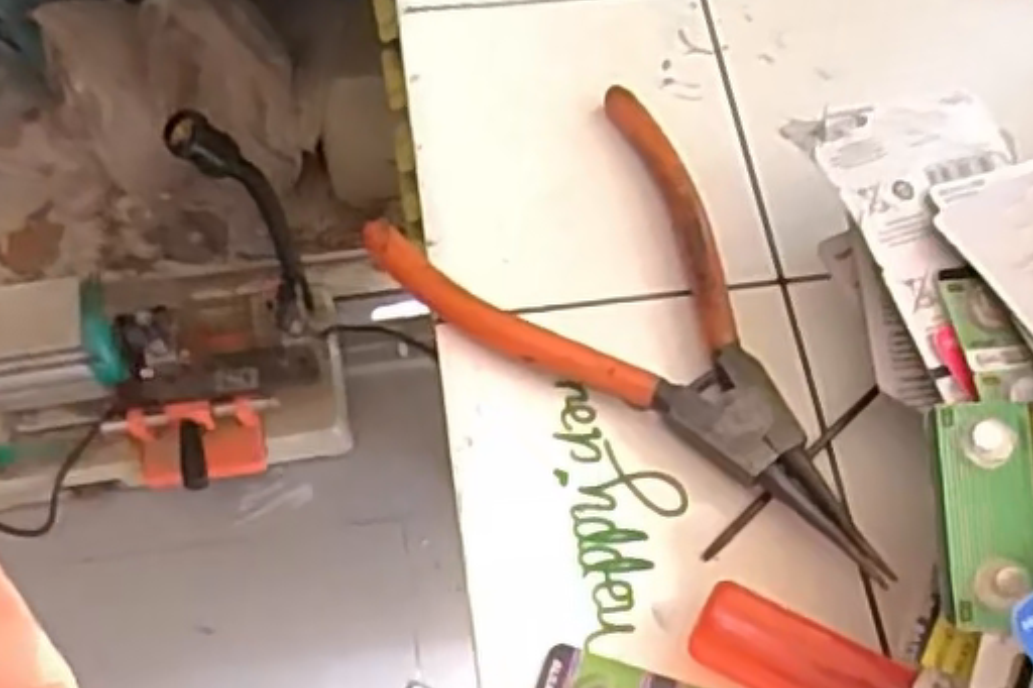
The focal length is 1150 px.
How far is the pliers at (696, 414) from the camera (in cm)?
32.4
